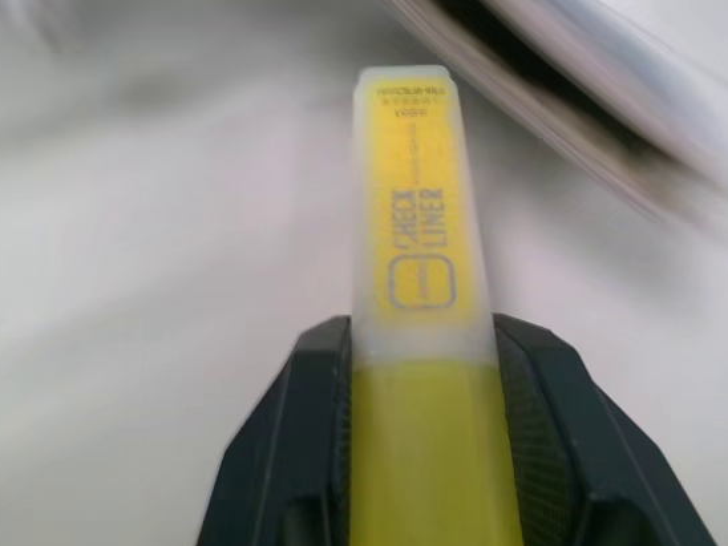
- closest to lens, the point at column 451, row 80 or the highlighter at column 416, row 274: highlighter at column 416, row 274
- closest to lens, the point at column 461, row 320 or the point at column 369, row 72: point at column 461, row 320
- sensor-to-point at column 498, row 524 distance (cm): 7.0
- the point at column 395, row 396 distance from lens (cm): 8.0
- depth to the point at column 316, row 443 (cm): 6.1
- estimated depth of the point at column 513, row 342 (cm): 8.0
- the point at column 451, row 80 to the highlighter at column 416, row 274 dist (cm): 5.5
